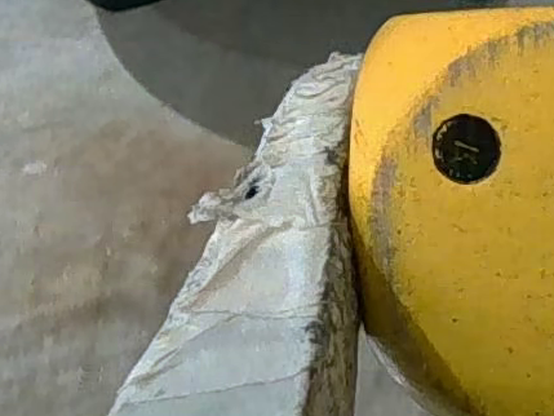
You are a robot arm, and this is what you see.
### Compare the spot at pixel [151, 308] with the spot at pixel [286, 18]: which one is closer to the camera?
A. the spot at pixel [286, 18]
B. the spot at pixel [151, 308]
B. the spot at pixel [151, 308]

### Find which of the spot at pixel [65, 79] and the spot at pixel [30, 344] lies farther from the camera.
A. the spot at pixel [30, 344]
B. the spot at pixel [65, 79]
B. the spot at pixel [65, 79]

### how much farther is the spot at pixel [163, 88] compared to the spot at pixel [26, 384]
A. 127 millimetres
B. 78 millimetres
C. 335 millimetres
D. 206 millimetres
D. 206 millimetres

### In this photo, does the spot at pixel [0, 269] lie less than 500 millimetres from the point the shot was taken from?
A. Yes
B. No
B. No

